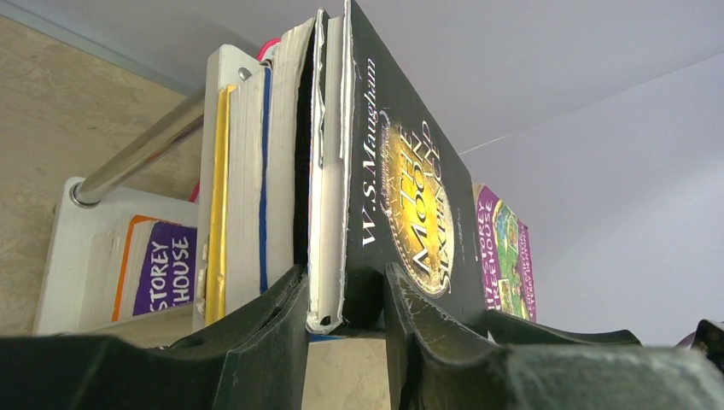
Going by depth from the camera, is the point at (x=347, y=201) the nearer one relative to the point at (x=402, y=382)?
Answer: no
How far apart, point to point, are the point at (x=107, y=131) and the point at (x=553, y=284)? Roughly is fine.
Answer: 91 cm
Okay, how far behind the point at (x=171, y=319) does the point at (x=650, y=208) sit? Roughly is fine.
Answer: 54 cm
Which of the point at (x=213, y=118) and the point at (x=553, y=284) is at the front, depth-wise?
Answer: the point at (x=213, y=118)
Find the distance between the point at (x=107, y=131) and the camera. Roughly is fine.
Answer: 50 cm
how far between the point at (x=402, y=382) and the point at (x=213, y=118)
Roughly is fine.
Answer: 19 cm
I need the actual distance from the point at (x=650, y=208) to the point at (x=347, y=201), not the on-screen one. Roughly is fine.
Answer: 87 cm
